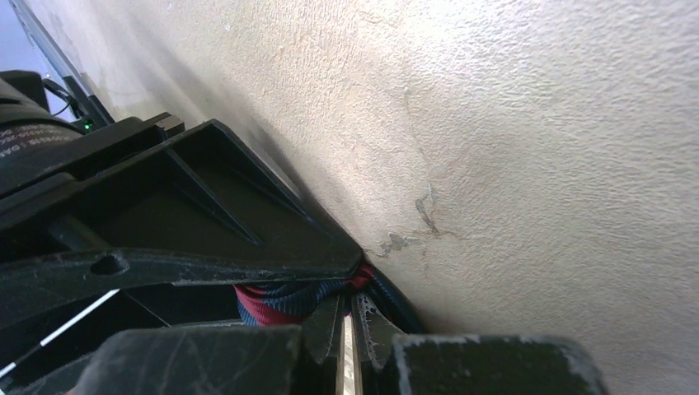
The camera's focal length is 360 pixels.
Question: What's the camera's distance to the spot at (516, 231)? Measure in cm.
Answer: 8.4 centimetres

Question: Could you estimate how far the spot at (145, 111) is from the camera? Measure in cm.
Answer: 29.1 centimetres

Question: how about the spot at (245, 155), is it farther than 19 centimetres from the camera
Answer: no

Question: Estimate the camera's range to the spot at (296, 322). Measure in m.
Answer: 0.135 metres

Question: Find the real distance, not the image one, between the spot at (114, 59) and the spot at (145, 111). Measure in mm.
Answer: 46 millimetres

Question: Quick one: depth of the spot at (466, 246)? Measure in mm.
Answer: 98 millimetres

